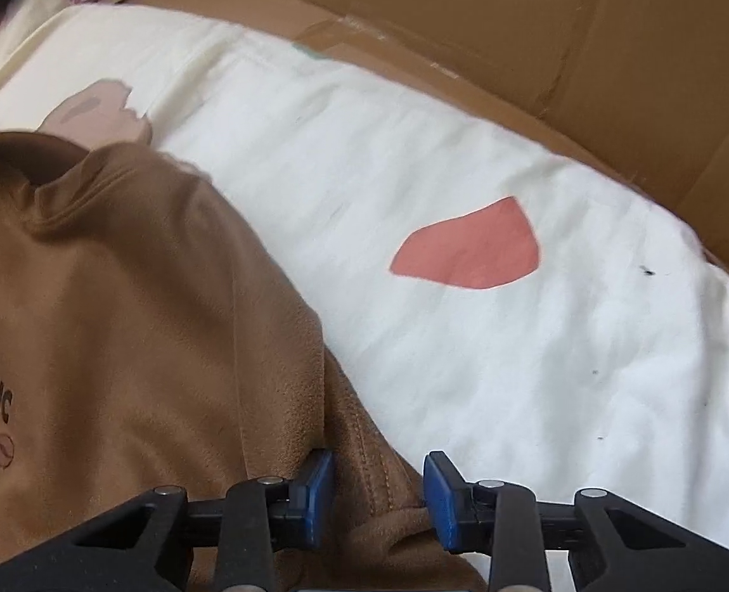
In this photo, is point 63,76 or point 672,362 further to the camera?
point 63,76

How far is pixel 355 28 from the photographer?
36.2cm

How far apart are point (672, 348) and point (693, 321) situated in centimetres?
2.1

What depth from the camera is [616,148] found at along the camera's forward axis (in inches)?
10.48

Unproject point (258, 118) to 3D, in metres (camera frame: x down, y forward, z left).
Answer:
(-0.108, 0.266, 0.064)

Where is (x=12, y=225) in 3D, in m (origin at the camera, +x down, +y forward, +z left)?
(-0.038, 0.174, 0.165)

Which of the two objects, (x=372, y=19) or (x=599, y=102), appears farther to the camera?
(x=372, y=19)

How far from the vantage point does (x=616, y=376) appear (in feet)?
0.62

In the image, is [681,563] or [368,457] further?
[368,457]

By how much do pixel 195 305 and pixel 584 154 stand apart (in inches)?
10.26

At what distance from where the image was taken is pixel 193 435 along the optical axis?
13.1cm

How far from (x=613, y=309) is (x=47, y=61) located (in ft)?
1.54

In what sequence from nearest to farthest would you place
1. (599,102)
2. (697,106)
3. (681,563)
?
(681,563) < (697,106) < (599,102)

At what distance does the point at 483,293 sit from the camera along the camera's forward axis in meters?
0.21

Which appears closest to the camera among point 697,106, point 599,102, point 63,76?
point 697,106

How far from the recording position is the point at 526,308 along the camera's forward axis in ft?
0.68

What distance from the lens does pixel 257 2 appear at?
396 millimetres

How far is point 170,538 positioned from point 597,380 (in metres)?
0.18

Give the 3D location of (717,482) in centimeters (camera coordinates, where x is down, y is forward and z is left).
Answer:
(8.1, 16.0, -16.2)

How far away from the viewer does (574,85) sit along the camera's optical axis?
0.26 m

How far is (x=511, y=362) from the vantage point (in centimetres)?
19.4

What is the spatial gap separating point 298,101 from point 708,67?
0.24 metres

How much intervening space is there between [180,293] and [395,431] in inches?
3.81
